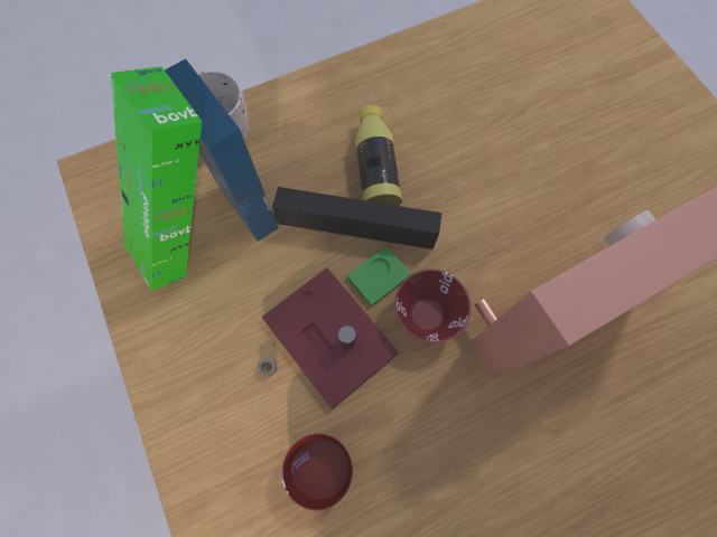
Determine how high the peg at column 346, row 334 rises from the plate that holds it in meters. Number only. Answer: 0.04
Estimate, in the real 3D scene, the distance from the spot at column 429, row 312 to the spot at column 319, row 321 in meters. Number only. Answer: 0.13
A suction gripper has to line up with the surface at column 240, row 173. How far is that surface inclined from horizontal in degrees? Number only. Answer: 90
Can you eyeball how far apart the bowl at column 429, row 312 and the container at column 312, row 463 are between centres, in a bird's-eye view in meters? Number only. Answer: 0.21
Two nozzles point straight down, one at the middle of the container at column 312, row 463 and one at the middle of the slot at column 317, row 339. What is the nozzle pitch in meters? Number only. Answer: 0.14
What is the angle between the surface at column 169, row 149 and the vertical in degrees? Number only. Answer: 0
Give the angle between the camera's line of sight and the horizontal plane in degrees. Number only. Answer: 71
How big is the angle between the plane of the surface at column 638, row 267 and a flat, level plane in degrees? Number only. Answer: 0
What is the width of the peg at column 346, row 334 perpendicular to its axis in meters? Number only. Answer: 0.02
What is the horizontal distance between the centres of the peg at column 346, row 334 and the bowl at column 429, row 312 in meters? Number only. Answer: 0.10
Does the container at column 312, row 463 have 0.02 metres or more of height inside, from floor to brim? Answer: Yes.
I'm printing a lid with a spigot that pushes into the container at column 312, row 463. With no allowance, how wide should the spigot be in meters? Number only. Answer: 0.07
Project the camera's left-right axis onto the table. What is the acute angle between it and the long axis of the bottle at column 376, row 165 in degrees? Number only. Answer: 84
